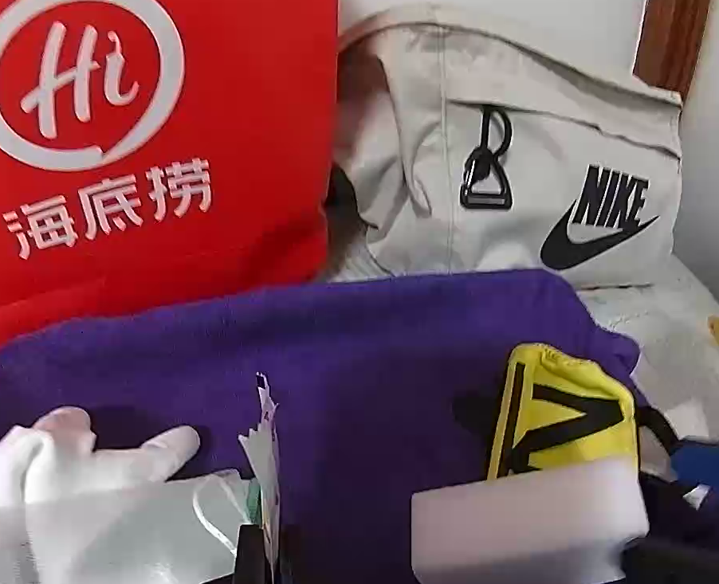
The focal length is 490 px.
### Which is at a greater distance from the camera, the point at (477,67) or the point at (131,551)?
the point at (477,67)

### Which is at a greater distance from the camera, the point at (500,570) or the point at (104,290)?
the point at (104,290)

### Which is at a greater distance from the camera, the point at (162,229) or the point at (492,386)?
the point at (492,386)

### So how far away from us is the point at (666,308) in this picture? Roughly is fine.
379 mm

